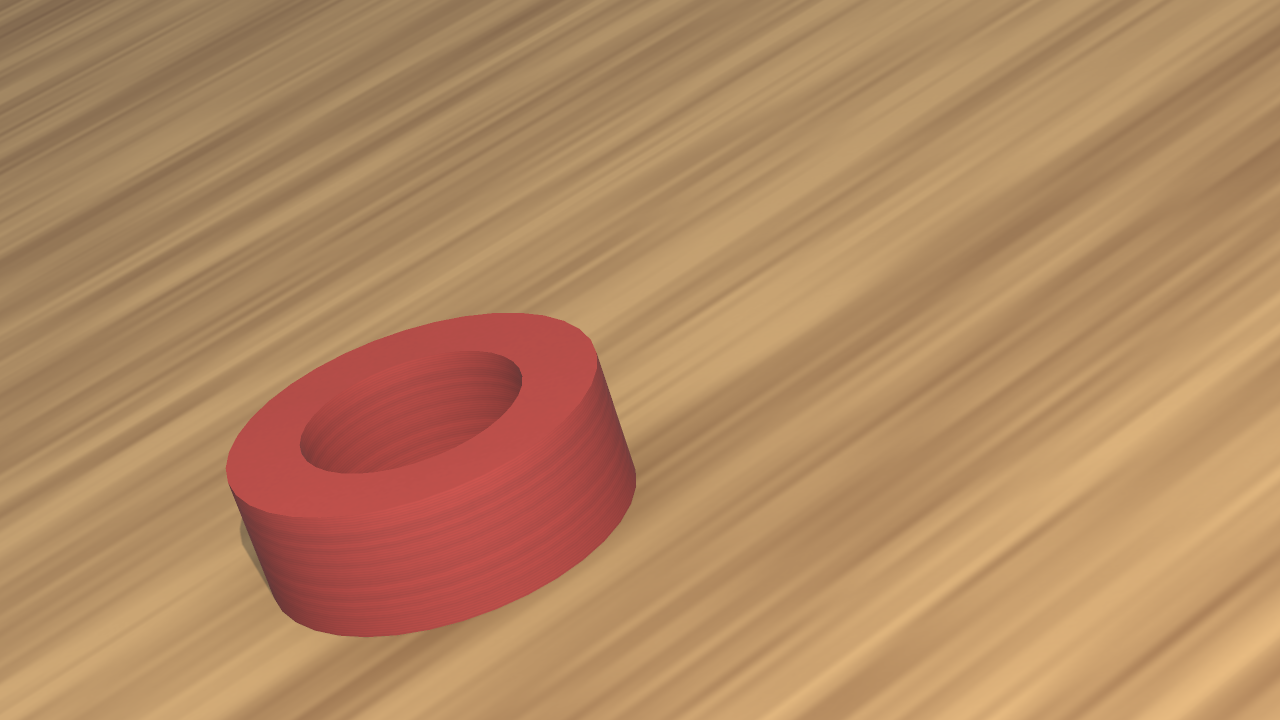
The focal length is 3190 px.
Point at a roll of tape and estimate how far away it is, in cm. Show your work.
Position in the image: (447, 505)
Opposite edges: (251, 540), (615, 410)
Apparent size = √((615 − 251)² + (540 − 410)²) = 387 px
True size ≈ 5.2 cm
Distance = focal length × true size ÷ apparent size = 3190 × 5.2 ÷ 387 = 42.9 cm
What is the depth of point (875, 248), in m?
0.485
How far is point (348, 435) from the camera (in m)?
0.450
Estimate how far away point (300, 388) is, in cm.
45.3
